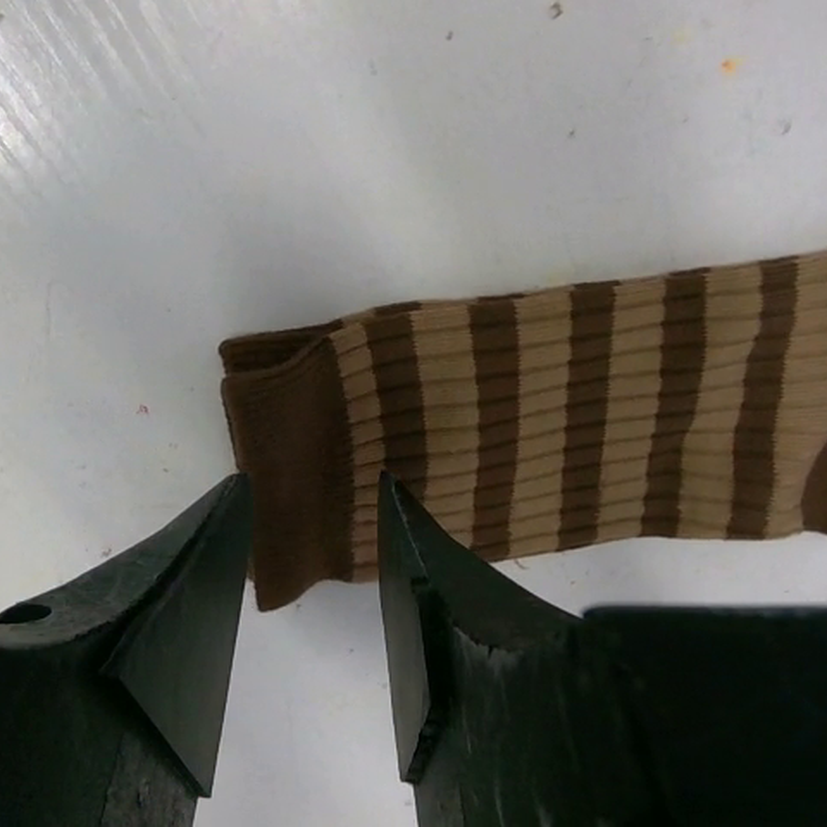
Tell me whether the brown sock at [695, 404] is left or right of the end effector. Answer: Right.
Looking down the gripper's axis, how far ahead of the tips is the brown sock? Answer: 0.036 m.
